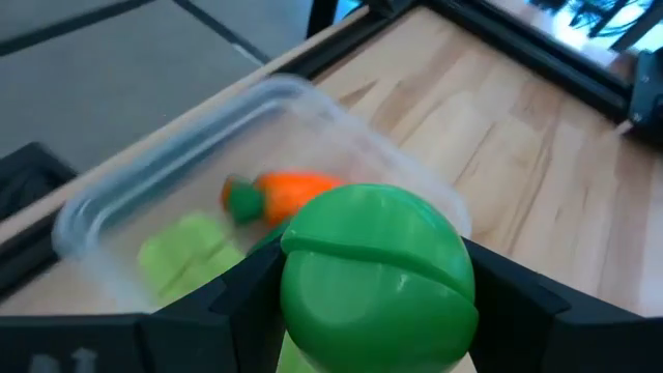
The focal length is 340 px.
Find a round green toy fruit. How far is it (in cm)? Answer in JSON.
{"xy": [380, 315], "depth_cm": 6.3}
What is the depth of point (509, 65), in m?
0.444
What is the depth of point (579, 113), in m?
0.423
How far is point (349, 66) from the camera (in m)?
0.368
